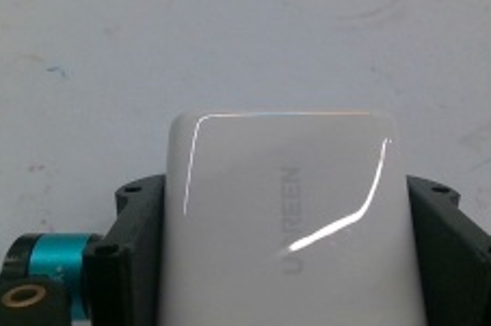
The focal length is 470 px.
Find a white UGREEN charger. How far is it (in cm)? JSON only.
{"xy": [293, 288], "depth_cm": 7.7}
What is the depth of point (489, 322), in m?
0.07
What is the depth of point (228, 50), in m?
0.15
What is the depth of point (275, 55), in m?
0.15
